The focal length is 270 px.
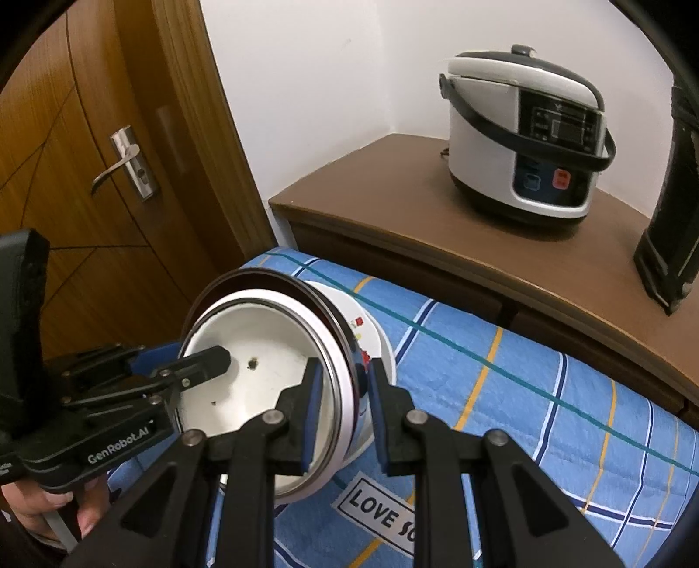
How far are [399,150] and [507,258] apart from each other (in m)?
0.356

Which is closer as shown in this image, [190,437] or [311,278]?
[190,437]

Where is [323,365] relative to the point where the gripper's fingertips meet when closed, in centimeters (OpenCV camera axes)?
(-0.9, -0.7, -1.5)

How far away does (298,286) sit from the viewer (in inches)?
5.26

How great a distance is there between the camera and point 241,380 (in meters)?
0.154

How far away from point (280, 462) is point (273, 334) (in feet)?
0.308

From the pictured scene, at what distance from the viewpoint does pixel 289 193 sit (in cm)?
40.5

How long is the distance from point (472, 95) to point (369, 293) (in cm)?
24.6

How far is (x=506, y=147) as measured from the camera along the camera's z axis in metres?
0.187

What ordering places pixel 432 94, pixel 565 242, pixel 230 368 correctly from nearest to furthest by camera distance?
pixel 230 368 → pixel 565 242 → pixel 432 94

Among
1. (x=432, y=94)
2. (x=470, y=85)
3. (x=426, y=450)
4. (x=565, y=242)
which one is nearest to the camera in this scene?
(x=426, y=450)

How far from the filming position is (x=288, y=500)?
3.99 inches

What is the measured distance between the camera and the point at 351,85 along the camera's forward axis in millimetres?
399

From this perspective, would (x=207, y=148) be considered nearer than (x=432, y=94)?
Yes

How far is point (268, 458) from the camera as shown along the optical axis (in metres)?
0.062

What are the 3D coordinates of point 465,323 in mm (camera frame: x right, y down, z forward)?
(125, 27, 248)

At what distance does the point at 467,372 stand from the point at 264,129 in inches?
15.62

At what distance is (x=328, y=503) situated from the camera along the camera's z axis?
16.2 cm

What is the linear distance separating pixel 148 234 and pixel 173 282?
123mm

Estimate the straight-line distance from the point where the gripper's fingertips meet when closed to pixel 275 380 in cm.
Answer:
4.9

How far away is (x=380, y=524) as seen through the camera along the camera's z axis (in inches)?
5.69

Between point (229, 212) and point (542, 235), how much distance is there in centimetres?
41.1

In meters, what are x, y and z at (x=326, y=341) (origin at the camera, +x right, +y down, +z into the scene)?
(-0.007, 0.019, 0.117)

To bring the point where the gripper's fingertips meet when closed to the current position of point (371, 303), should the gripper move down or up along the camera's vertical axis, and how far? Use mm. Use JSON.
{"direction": "up", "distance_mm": 31}

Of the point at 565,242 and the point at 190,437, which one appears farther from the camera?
the point at 565,242

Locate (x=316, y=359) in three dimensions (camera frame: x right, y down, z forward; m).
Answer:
(-0.011, 0.028, 0.118)

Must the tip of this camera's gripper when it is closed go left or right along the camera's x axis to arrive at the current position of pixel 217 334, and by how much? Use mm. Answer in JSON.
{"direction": "left", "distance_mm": 78}
